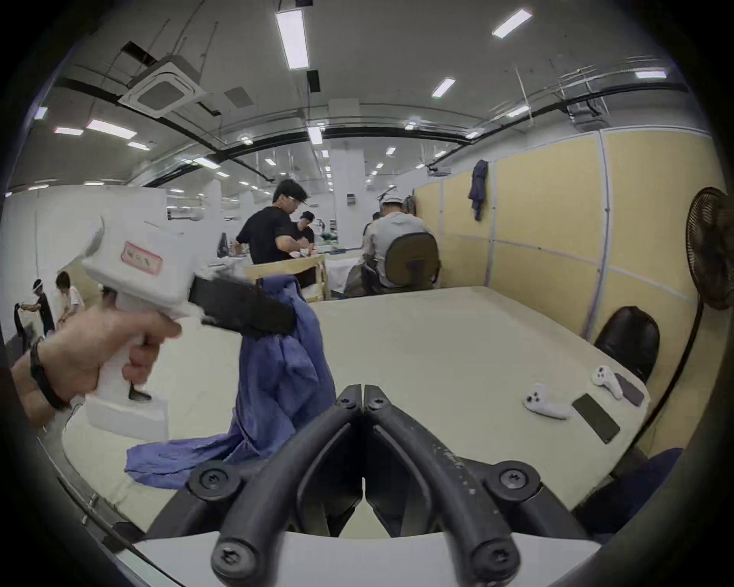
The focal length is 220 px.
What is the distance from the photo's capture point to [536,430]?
0.307m

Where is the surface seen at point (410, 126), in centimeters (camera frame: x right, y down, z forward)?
(135.7, -531.1, 544.3)

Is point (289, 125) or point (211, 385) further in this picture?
point (289, 125)

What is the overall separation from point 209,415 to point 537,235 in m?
1.751

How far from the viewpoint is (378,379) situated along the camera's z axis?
0.557 m

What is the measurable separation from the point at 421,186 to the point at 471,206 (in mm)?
1347

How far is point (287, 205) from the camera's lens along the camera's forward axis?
148.1cm

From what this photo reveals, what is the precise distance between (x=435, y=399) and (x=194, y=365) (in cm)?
82.8

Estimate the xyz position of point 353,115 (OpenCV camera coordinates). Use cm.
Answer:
(-44.0, -559.4, 528.6)

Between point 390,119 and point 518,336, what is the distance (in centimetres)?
742.6

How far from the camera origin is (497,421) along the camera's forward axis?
363 millimetres

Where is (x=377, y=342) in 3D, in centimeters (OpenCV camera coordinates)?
(3.6, 16.8, 73.8)

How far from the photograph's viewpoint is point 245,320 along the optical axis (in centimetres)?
16.1

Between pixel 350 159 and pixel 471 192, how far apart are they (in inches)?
220.07

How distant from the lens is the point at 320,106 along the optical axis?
5314mm

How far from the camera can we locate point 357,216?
21.053 ft

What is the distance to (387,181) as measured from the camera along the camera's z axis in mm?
7543

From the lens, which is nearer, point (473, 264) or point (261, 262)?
point (261, 262)

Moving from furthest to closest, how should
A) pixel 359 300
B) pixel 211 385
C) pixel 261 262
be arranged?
pixel 261 262 > pixel 359 300 > pixel 211 385

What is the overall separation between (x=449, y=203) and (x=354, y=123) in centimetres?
520.6

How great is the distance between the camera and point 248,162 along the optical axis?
6.120 metres

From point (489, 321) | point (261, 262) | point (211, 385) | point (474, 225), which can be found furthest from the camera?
point (474, 225)

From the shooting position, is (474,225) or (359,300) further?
(474,225)
